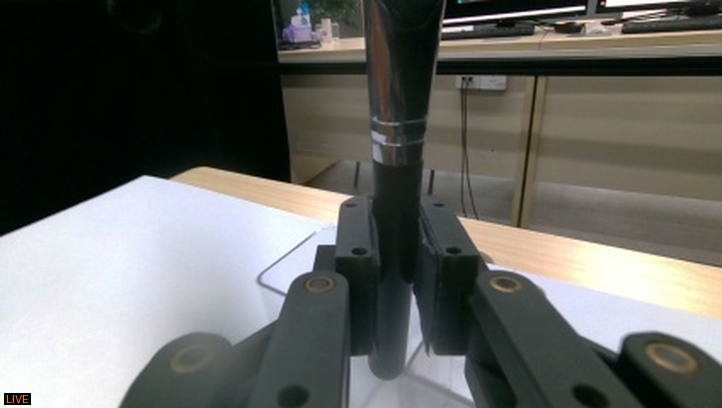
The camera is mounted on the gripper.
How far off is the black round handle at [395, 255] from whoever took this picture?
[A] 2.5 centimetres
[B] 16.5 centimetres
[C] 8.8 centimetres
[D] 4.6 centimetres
[C]

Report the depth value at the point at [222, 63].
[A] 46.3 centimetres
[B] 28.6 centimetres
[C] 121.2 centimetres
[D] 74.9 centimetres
[C]

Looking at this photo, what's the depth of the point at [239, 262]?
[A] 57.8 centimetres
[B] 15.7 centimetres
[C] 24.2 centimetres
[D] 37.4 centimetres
[D]

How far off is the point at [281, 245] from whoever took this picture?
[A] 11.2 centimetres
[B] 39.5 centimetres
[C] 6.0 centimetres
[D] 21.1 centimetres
[B]

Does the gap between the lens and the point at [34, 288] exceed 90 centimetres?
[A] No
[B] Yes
[A]

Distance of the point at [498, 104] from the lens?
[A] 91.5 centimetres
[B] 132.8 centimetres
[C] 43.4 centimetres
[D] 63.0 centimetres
[B]

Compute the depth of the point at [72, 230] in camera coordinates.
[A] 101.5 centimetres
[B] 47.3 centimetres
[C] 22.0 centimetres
[B]

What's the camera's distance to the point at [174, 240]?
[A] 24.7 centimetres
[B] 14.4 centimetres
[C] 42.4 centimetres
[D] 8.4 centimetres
[C]

